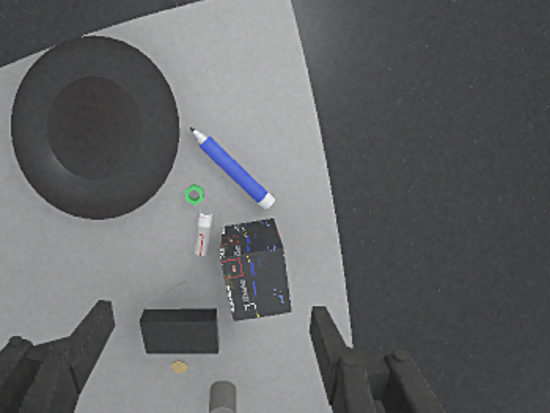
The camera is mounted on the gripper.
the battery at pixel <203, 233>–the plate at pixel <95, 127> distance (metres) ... 0.168
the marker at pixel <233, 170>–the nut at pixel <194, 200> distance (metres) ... 0.056
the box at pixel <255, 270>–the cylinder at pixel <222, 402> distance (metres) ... 0.230
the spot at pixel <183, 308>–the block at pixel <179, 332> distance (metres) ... 0.034
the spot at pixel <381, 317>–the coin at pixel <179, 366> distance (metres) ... 1.154
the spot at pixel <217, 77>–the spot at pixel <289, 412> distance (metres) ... 0.492
